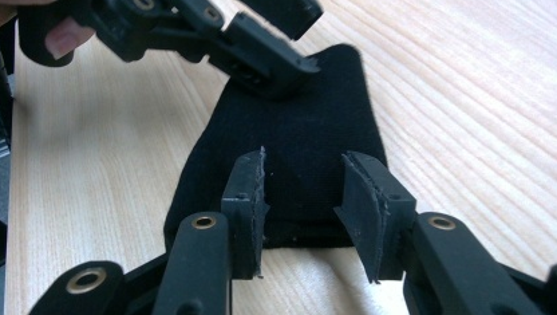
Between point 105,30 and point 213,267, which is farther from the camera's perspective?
point 105,30

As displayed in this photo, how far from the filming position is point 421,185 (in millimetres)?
136

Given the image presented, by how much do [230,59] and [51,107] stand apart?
6.45 inches

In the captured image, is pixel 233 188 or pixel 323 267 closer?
pixel 233 188

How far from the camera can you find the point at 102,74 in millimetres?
214

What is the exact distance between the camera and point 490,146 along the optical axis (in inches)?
5.64

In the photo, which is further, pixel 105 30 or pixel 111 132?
pixel 111 132

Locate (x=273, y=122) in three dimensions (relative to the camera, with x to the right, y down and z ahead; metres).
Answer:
(-0.002, -0.012, 0.102)

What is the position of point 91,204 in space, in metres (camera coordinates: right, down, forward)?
(-0.097, 0.024, 0.151)

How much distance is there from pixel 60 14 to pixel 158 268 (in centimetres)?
12.6

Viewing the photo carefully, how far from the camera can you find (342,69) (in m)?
0.12

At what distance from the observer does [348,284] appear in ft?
0.38

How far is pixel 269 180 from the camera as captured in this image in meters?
0.10

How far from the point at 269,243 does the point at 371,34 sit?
0.16 metres

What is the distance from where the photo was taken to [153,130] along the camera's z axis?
6.92 inches

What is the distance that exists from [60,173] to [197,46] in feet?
0.41

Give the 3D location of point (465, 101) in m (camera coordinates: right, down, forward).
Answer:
(0.104, -0.031, 0.161)

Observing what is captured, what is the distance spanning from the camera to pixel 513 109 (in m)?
0.15

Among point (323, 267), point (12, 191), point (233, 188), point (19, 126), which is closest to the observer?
point (233, 188)

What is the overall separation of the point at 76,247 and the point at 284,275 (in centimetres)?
10.1

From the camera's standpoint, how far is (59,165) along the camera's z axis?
169 mm

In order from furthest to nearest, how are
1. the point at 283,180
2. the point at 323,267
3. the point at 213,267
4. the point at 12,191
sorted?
the point at 12,191 > the point at 323,267 > the point at 283,180 > the point at 213,267
